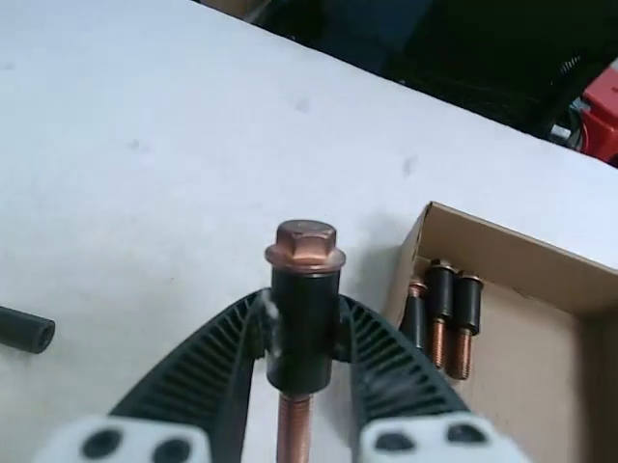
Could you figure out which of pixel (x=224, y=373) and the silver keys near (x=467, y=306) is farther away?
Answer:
not visible
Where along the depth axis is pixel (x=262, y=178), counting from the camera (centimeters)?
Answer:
33.6 cm
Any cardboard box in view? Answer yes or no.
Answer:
yes
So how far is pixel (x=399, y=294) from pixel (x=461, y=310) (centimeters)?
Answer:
4.6 cm
